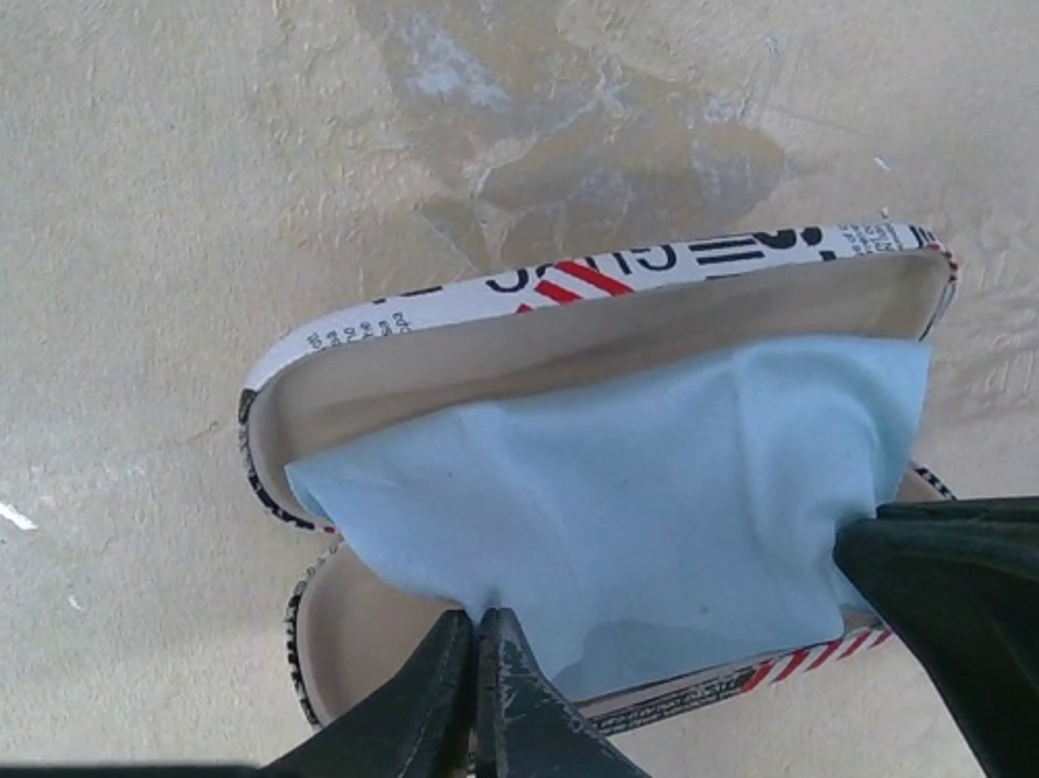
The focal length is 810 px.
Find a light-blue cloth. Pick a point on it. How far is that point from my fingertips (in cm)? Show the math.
Where the fingertips would meet: at (478, 626), depth ~ 14.8 cm
Light-blue cloth: at (652, 515), depth ~ 16.4 cm
Forward = object depth - fingertip depth = 16.4 - 14.8 = 1.6 cm
Right of the fingertips ~ 3.4 cm
Down from the fingertips ~ -2.0 cm
Straight-line distance = sqrt(forward**2 + right**2 + down**2) = sqrt(1.6**2 + 3.4**2 + (-2.0)**2) = 4.3 cm
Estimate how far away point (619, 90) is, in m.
0.198
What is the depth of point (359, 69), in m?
0.181
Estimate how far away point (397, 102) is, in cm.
18.4
